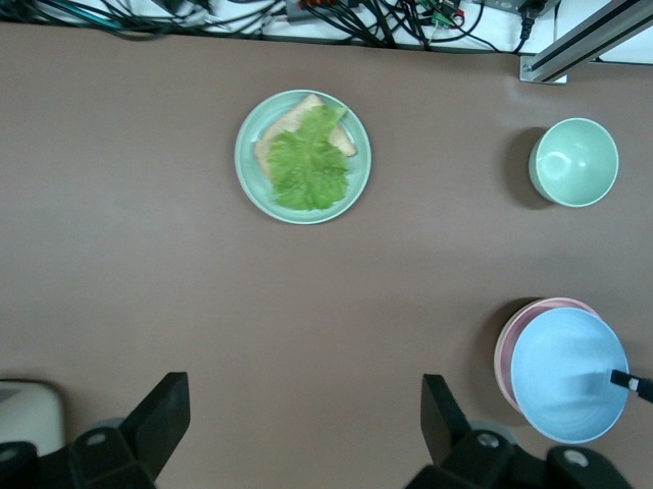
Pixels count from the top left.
How far into the scene is point (351, 346), counting from the camera? I need it in m.
0.617 m
What's the z-distance of point (205, 271) from the camera? I need it in m.
0.593 m
Tell me the distance from the viewpoint to point (93, 148). I need it in m.
0.573 m
need distance point (93, 148) to point (351, 346)
I need it in m.
0.486 m
the depth at point (630, 96)? I need it in m.
0.648 m
Give me the direct distance from point (396, 164) to point (403, 354). I need it in m.
0.298 m
Between point (610, 273) and point (630, 96), what's the distance? I need it in m.
0.295 m
